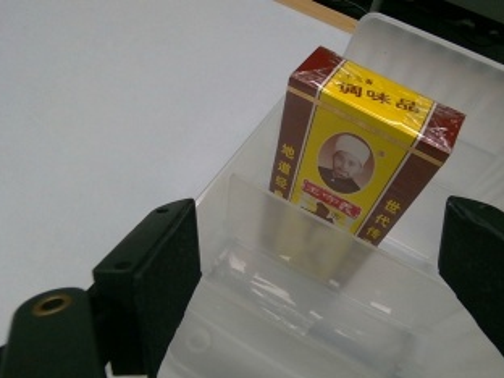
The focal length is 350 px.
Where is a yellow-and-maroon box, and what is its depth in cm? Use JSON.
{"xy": [367, 134], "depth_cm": 12.6}
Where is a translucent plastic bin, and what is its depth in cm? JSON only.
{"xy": [320, 310], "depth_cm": 20.4}
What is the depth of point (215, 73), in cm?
30.7
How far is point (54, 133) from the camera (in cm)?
24.2
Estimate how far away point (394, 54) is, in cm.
23.6
